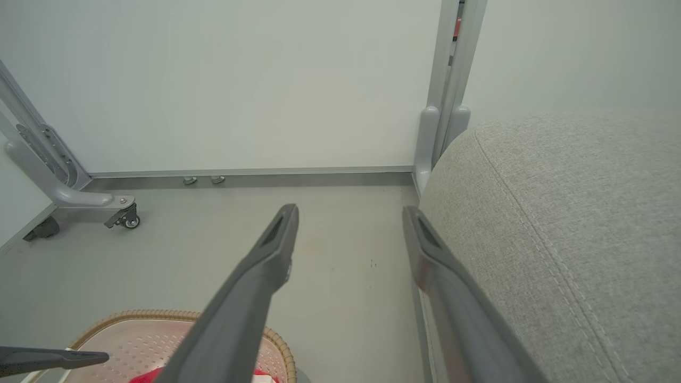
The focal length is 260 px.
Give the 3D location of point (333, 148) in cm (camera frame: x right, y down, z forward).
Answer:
(-1.6, -9.8, 62.0)

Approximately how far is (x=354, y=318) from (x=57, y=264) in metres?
0.689

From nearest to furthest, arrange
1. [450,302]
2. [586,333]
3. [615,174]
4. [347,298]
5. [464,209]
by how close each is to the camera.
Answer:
[450,302]
[586,333]
[615,174]
[464,209]
[347,298]

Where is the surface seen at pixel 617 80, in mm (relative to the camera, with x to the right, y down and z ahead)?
(543, -215, 477)

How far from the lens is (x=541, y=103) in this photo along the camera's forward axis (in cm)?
52.3

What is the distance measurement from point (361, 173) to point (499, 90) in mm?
373

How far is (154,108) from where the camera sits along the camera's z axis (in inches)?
22.30

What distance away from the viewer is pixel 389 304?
45.5 centimetres

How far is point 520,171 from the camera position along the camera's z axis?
218 mm

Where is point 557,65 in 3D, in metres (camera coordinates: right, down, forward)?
(0.412, -0.237, 0.474)

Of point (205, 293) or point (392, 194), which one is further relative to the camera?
point (392, 194)

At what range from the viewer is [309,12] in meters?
0.449

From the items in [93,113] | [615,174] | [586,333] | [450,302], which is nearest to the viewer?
[450,302]

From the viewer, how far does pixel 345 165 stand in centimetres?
64.9

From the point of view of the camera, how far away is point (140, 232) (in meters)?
0.621

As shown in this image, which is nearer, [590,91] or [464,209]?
[464,209]

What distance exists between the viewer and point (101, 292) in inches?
19.86

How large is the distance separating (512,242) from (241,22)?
0.533 meters

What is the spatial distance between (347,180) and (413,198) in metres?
0.182

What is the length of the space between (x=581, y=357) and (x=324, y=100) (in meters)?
0.527

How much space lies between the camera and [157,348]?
1.136 feet

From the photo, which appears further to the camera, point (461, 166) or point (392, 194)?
point (392, 194)

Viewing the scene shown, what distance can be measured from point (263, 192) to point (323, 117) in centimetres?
27.1
